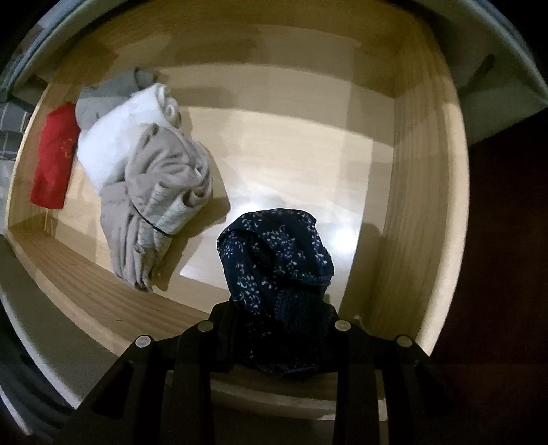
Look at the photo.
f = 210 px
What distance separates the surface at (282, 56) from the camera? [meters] I'd estimate 0.15 meters.
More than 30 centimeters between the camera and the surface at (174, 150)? no
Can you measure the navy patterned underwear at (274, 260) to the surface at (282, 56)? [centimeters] Straight line: 19 centimeters.
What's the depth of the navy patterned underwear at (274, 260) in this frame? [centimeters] Depth: 10 centimeters.
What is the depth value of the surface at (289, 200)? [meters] Somewhere near 0.15 meters.
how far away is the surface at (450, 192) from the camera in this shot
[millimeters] Maybe 71 millimeters.
